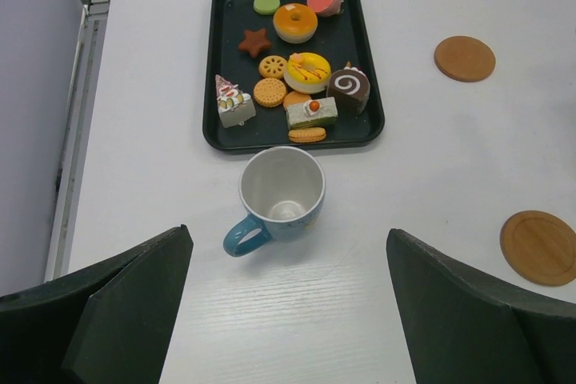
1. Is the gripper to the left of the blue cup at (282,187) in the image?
No
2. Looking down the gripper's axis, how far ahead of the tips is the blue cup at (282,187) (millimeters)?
Around 175 mm
